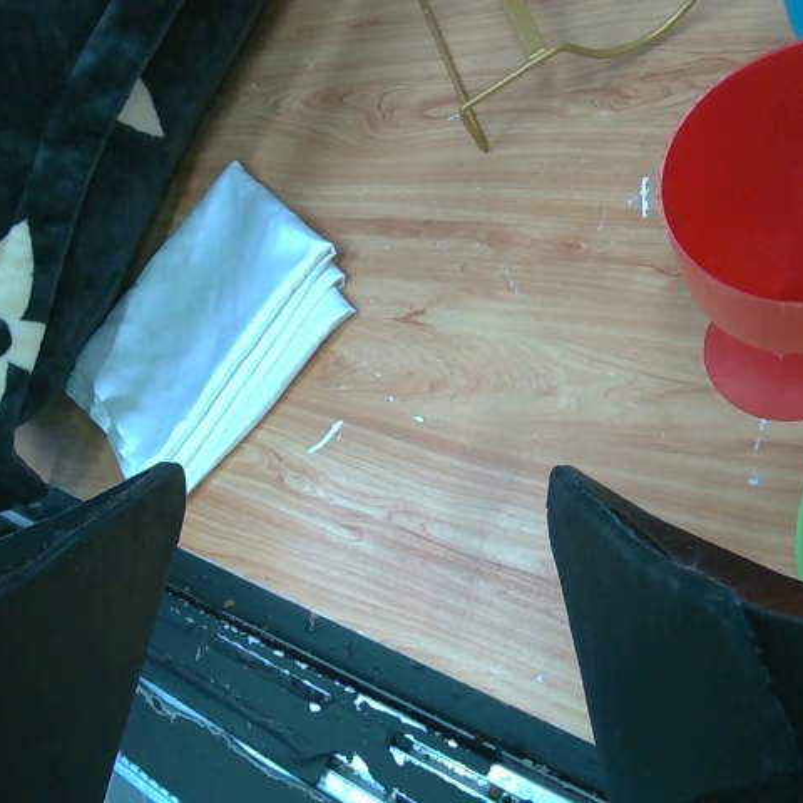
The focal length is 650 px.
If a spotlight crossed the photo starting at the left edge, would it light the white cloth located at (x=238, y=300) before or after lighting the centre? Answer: Before.
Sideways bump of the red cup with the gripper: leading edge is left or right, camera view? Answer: Right.
